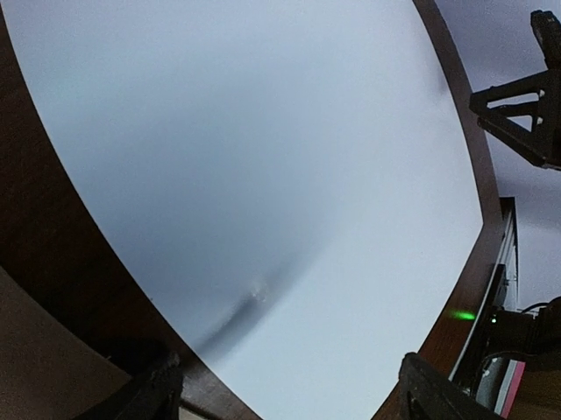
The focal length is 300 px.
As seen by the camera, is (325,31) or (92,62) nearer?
(92,62)

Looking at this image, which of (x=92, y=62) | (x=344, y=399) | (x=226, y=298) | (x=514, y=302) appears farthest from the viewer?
(x=514, y=302)

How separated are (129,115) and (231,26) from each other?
0.060 meters

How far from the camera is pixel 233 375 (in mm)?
110

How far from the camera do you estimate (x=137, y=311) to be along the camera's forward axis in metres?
0.089

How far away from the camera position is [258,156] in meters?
0.117

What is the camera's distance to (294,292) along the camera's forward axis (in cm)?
12.9

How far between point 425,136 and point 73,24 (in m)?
0.224

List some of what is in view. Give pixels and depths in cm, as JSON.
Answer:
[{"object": "white sheet", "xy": [262, 157], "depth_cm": 11.8}]

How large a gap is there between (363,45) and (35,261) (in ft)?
0.650

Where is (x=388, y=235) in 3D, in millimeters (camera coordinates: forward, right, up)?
(171, 61, -10)

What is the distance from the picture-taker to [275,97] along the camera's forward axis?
12.1cm

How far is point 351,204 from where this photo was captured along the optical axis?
0.150 meters

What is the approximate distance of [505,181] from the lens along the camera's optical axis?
1.250ft

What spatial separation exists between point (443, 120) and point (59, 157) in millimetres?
269

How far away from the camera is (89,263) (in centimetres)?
8.0

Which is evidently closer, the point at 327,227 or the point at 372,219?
the point at 327,227

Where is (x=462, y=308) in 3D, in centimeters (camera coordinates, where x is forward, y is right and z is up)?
(26.4, 18.3, -9.4)
